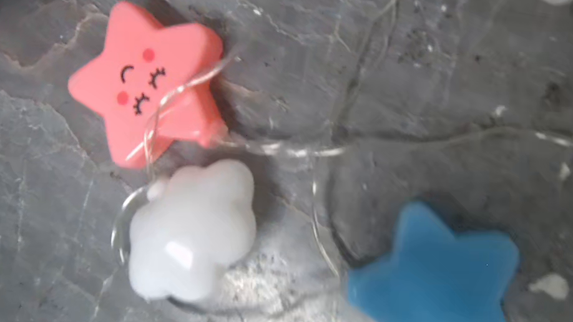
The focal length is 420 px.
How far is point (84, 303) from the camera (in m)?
0.172
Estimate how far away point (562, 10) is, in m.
0.150
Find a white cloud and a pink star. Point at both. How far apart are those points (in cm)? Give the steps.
White cloud: at (191, 230), depth ≈ 14.1 cm
Pink star: at (150, 84), depth ≈ 15.2 cm
Offset in the image plane ≈ 5.1 cm
Depth offset = 15.2 - 14.1 = 1.1 cm
Total distance = √(offset in the image plane² + depth offset²) = √(5.1² + 1.1²) = 5.2 cm
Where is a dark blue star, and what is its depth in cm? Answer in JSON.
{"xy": [438, 298], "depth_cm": 13.9}
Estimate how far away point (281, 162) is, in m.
0.163
